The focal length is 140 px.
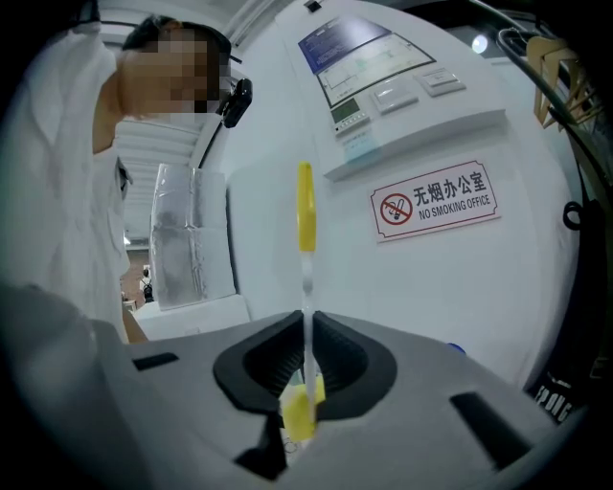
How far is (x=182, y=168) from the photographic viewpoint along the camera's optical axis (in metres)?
0.547

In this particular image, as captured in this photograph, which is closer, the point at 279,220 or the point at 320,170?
the point at 320,170

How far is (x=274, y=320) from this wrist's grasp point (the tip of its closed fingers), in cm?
2.4

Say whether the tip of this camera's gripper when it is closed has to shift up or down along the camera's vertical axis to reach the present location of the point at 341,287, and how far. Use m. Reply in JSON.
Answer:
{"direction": "down", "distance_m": 0.063}

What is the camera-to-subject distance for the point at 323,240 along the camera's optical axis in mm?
379

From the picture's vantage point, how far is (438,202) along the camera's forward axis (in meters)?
0.213

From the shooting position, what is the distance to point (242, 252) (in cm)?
64.0

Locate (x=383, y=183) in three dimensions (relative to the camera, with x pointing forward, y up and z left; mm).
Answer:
(279, 125, -162)

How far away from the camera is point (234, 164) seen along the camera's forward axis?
2.423 ft

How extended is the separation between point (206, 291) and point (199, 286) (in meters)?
0.037

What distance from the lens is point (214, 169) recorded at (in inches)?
39.76

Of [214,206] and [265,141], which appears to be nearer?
[265,141]

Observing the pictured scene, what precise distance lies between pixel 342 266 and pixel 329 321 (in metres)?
0.267

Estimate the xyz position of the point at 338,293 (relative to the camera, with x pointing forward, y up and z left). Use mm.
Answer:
(350, -133, -76)

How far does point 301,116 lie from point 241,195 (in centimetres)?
43.8

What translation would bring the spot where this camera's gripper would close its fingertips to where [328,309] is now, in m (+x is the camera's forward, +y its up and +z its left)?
(0.260, -0.133, -0.060)

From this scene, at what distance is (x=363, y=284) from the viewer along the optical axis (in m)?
0.311

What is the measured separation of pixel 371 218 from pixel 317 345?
0.277 m

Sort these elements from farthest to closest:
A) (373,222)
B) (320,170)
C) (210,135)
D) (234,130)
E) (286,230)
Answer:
(210,135) > (234,130) > (286,230) > (320,170) > (373,222)

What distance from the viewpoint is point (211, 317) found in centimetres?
48.0

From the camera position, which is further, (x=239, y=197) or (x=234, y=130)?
(x=234, y=130)

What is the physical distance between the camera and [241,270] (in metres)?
0.650

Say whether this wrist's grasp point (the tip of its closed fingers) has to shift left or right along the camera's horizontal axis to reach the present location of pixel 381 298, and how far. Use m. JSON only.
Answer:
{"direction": "right", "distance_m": 0.167}

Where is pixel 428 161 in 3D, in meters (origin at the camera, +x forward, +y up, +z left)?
(0.216, 0.159, -0.239)

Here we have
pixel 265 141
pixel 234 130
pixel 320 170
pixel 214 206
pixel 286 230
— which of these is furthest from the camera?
pixel 234 130

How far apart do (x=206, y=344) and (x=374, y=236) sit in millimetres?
317

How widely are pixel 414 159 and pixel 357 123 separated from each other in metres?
0.141
